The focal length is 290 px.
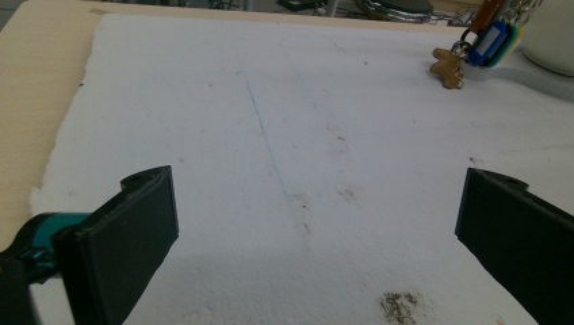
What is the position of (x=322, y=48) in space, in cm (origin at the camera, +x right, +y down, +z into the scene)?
(4.2, -13.4, 34.2)

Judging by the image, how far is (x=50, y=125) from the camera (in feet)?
0.714

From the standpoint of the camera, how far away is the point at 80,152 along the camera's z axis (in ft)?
0.605

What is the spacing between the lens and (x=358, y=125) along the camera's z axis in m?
0.253

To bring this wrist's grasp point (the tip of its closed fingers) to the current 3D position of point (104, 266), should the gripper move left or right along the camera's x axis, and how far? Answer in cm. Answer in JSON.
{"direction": "left", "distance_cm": 4.6}

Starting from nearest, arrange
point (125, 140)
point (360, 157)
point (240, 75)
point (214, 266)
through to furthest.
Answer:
point (214, 266) → point (125, 140) → point (360, 157) → point (240, 75)

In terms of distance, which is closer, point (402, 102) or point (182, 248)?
point (182, 248)

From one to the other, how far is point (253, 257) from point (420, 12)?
1.244m

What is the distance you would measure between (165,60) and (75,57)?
0.093 meters

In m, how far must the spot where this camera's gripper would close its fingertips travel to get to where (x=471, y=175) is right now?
0.053

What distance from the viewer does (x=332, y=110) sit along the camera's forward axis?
26.1cm

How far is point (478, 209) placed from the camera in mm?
85

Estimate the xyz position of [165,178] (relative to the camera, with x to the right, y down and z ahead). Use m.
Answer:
(-0.034, 0.004, 0.083)

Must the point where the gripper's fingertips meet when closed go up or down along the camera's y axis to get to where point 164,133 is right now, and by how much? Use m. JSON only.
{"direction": "up", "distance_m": 0.028}

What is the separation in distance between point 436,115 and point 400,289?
18.9 cm

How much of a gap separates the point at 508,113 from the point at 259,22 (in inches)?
11.84

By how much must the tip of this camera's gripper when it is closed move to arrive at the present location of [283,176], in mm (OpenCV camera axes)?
(-12, 2, 86)

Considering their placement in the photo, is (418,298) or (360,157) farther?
(360,157)

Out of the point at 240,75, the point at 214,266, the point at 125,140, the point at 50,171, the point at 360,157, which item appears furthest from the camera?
the point at 240,75

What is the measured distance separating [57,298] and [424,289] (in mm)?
174

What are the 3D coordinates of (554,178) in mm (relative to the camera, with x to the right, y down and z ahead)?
(230, 13, 250)

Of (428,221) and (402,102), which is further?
(402,102)

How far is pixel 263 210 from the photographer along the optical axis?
0.178m

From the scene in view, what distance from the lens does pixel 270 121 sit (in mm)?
237

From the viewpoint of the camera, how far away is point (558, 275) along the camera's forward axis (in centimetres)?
6.3

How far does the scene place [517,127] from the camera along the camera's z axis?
0.297 m

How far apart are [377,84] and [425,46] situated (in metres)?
0.157
